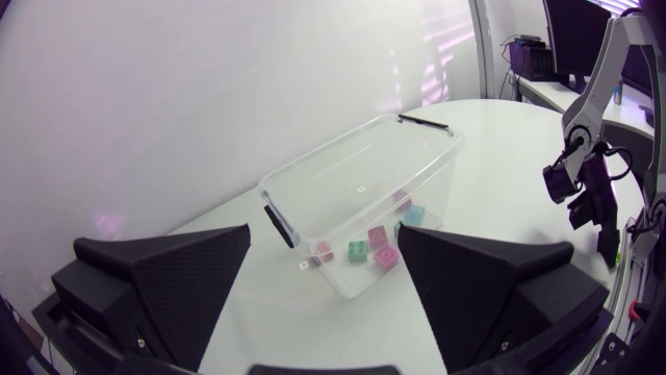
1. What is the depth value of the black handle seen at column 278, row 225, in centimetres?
approximately 29 centimetres
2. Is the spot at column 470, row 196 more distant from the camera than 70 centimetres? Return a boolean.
false
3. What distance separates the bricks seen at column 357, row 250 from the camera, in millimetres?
approximately 278 millimetres
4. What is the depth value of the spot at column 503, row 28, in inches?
approximately 39 inches
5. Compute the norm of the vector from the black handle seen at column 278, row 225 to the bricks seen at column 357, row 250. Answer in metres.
approximately 0.10 metres
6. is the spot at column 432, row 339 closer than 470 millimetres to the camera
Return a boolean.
true
